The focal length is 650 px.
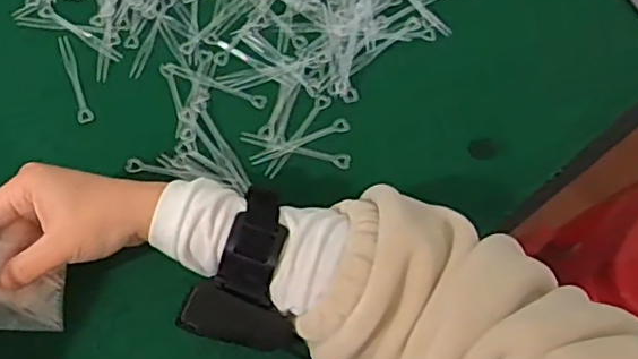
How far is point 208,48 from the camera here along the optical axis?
55.1 cm

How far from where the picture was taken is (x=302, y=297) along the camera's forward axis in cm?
41.1

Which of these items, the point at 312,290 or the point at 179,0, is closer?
the point at 312,290

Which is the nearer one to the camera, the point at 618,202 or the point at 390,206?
the point at 390,206

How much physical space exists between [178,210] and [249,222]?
0.046 meters

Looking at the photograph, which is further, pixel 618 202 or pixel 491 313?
pixel 618 202

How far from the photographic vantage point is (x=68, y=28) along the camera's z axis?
53.6 cm

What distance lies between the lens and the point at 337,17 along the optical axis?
568 millimetres

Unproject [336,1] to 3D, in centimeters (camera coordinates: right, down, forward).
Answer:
(1.1, -14.8, 57.6)

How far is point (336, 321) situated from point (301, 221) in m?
0.067

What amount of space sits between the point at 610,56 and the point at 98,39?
17.00 inches

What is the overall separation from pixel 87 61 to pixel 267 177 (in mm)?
181

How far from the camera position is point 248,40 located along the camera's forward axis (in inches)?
21.87

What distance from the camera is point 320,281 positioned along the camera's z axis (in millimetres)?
404

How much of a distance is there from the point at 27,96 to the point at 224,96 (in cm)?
15.9

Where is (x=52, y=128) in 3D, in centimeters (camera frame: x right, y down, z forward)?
(-21.1, -4.1, 49.3)

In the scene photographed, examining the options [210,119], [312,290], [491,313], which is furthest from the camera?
[210,119]

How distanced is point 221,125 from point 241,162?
0.037 meters

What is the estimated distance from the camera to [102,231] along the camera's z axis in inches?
15.49

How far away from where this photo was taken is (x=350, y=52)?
555 millimetres

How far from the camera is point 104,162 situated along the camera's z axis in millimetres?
489

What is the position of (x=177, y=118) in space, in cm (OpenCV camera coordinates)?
(-11.4, -4.9, 51.4)

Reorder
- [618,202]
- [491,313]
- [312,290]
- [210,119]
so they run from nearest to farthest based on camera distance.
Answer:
[491,313], [312,290], [210,119], [618,202]
